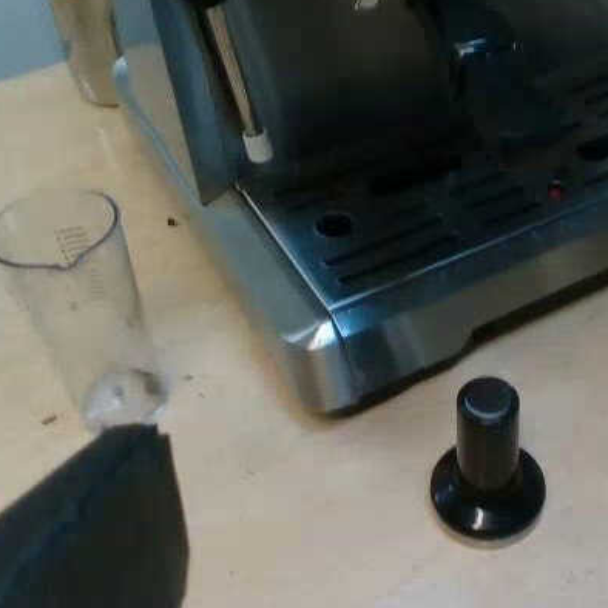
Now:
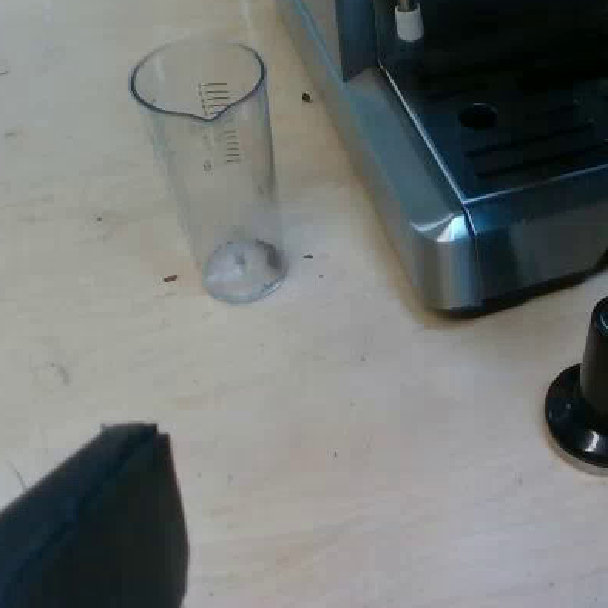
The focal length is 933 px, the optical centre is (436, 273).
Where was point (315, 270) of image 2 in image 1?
[196, 391]
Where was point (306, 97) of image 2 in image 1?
[171, 222]
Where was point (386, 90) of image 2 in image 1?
[245, 209]
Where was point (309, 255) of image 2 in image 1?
[188, 376]
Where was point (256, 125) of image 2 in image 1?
[117, 262]
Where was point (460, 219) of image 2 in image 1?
[328, 325]
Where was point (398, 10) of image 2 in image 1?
[246, 135]
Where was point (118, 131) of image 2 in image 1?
out of view
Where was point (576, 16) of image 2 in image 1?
[416, 119]
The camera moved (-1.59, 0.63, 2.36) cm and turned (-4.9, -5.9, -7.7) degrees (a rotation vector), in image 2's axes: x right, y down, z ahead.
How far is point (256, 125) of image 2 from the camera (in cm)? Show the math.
Same point in image 1: (117, 262)
Lens distortion: small
With the camera's turn undone = (117, 262) rotated by (4.9, 5.9, 7.7) degrees = (229, 148)
Disparity in x = 229 - 256 = -27 px
Pixels from centre = 229 - 436 = -207 px
Depth = (focal length · move right - pixels from centre · move ahead) / disparity = (933 · (-1.59) - (-207) · 2.36) / (-27) = (-1483.47 - (-488.52)) / (-27) = -994.95 / (-27) = 36.9 cm
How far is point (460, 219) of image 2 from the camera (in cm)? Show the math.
Same point in image 1: (328, 325)
Lens distortion: small
With the camera's turn undone = (328, 325) rotated by (4.9, 5.9, 7.7) degrees = (424, 237)
Disparity in x = 424 - 460 = -36 px
Pixels from centre = 424 - 436 = -12 px
Depth = (focal length · move right - pixels from centre · move ahead) / disparity = (933 · (-1.59) - (-12) · 2.36) / (-36) = (-1483.47 - (-28.32)) / (-36) = -1455.15 / (-36) = 40.4 cm
